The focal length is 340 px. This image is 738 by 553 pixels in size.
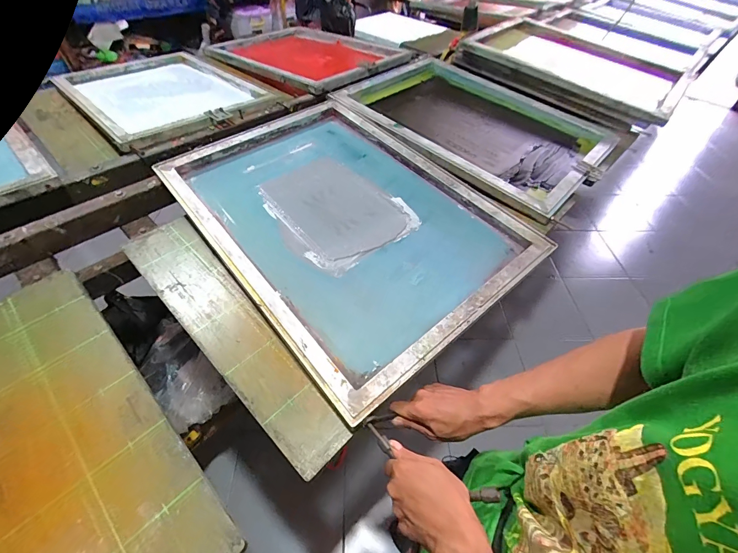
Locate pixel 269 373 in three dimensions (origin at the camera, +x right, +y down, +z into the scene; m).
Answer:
(-0.155, 0.152, 0.532)

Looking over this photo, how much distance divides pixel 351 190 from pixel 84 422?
62.8 centimetres

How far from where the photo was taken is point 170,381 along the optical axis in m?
1.055

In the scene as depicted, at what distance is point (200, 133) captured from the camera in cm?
100.6

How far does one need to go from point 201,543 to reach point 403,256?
0.536 metres

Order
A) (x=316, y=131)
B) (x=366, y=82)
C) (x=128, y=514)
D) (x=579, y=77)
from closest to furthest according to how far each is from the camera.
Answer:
(x=128, y=514), (x=316, y=131), (x=366, y=82), (x=579, y=77)

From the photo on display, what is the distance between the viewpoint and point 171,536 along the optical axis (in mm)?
402

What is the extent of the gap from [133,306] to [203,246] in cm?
79.4

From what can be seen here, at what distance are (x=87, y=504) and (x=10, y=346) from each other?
1.065 feet

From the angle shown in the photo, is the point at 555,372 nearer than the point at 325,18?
Yes

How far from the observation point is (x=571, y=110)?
124.9 cm

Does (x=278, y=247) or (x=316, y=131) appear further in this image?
(x=316, y=131)

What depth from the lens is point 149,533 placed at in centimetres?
40.2

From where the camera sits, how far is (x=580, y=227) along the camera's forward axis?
2413mm

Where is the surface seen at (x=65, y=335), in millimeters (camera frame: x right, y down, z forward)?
(-510, 99, 571)

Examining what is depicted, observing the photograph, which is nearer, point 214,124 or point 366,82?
point 214,124

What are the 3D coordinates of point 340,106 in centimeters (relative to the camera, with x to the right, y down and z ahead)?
(-8.8, -52.4, 104.6)

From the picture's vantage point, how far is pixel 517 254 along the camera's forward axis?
2.308 ft

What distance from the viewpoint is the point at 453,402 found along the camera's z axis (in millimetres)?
489

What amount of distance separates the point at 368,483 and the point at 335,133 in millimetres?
1211

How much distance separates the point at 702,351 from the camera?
27.9 cm

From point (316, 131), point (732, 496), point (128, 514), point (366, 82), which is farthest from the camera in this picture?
point (366, 82)

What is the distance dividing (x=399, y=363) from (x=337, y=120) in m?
0.779
